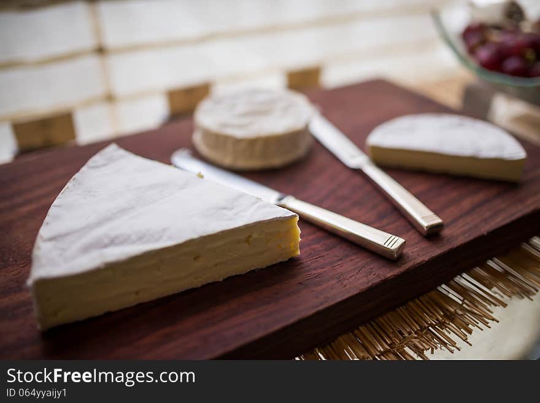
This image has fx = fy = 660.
Q1. What distance separates the triangular cheese wedge at (146, 236) from the camera? Answer in meters.
A1. 0.370 metres

